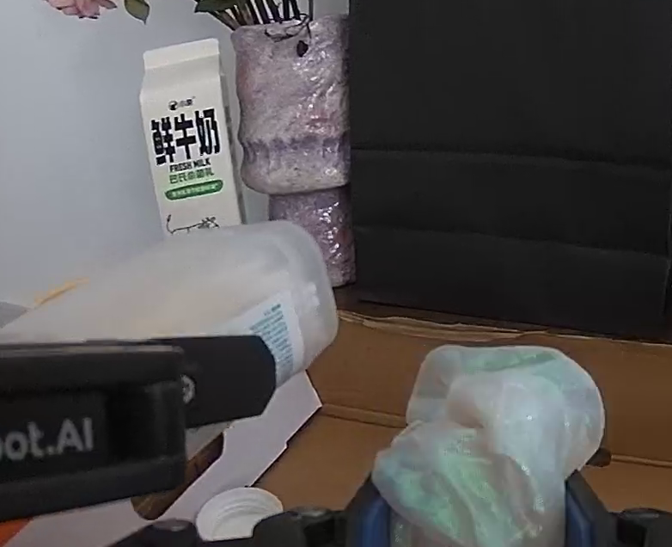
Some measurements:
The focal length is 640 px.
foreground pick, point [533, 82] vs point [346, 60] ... point [533, 82]
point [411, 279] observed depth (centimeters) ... 51.8
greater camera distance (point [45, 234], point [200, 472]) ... point [45, 234]
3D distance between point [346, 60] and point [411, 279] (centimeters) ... 18.9
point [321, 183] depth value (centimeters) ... 53.1
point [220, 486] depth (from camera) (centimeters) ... 30.1
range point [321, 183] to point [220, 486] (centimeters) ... 29.4
